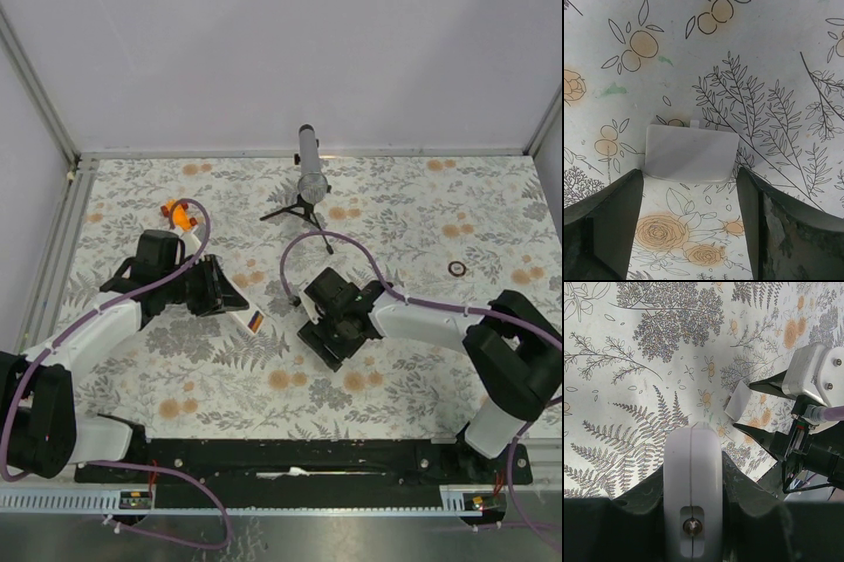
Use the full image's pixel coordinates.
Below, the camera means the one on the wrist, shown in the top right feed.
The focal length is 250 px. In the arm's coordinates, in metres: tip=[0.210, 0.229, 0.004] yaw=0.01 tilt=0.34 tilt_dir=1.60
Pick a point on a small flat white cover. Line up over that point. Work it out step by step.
Small flat white cover: at (691, 152)
Spot straight below the gripper: (689, 174)
Offset right in the picture ≈ 0.002 m
Offset up in the picture ≈ 0.019 m
Picture right, in the arm's axes = (cos(yaw), sin(yaw)) = (cos(0.01), sin(0.01)) = (1.000, 0.010)
Picture up, in the arm's axes = (-sin(yaw), cos(yaw)) = (-0.010, 1.000)
Move = offset right × picture right + offset up × picture up = 0.002 × (1.000, 0.010) + 0.019 × (-0.010, 1.000) = (0.002, 0.019) m
Goal = tip + move = (0.210, 0.229) + (0.002, 0.019) = (0.212, 0.248) m
Distance to move = √(0.002² + 0.019²) = 0.019 m
Lined up already (within 0.02 m)? 0.019 < 0.02, so yes
